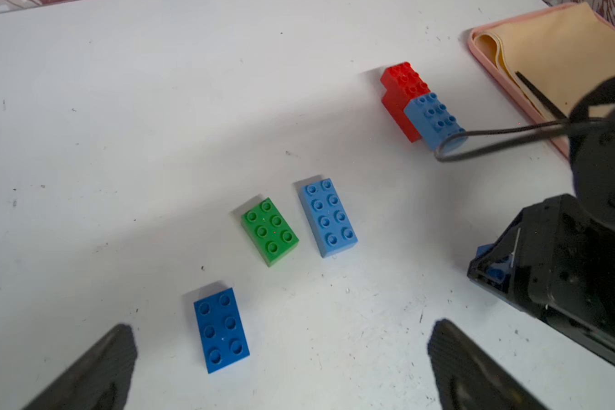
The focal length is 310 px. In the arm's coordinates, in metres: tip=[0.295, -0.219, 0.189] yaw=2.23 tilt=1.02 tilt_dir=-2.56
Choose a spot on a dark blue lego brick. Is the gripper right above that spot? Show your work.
Dark blue lego brick: at (220, 324)
Spot straight below the gripper: (251, 350)
Offset right in the image ≈ -0.024 m
Offset up in the image ≈ 0.016 m
Image right, in the arm's axes = (cos(yaw), sin(yaw)) = (cos(2.23), sin(2.23)) = (-0.612, 0.790)
Image up, in the arm's axes = (-sin(yaw), cos(yaw)) = (-0.790, -0.612)
Move = offset right × image right + offset up × image up = -0.024 × (-0.612, 0.790) + 0.016 × (-0.790, -0.612) = (0.002, -0.029) m
Target = tip + move = (0.295, -0.219) + (0.002, -0.029) = (0.297, -0.248) m
Length of the move = √(0.002² + (-0.029)²) = 0.029 m
Lined up (within 0.02 m)? 0.029 ≥ 0.02, so no
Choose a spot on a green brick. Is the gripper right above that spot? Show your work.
Green brick: at (266, 226)
Spot straight below the gripper: (251, 350)
Offset right in the image ≈ 0.010 m
Offset up in the image ≈ 0.090 m
Image right, in the arm's axes = (cos(yaw), sin(yaw)) = (cos(2.23), sin(2.23)) = (-0.612, 0.790)
Image up, in the arm's axes = (-sin(yaw), cos(yaw)) = (-0.790, -0.612)
Move = offset right × image right + offset up × image up = 0.010 × (-0.612, 0.790) + 0.090 × (-0.790, -0.612) = (-0.077, -0.047) m
Target = tip + move = (0.295, -0.219) + (-0.077, -0.047) = (0.218, -0.266) m
Length of the move = √((-0.077)² + (-0.047)²) = 0.090 m
Lined up (within 0.02 m)? 0.090 ≥ 0.02, so no
